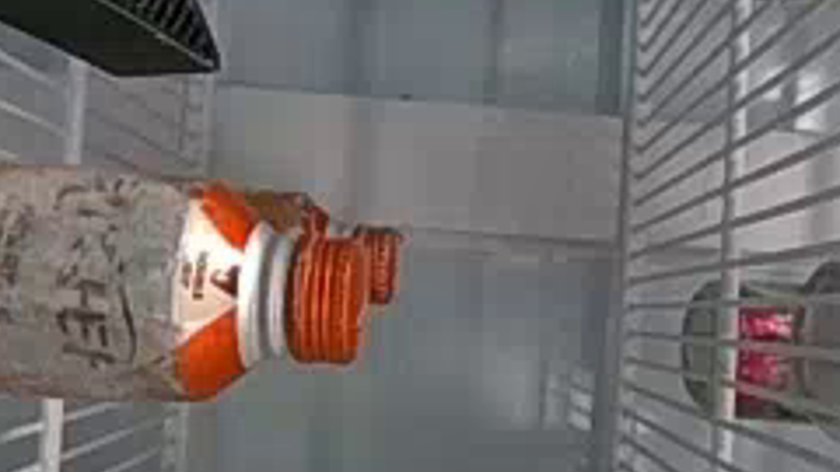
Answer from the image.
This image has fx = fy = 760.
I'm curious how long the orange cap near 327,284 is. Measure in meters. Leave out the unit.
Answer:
0.036
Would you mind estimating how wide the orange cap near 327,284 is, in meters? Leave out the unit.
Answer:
0.022
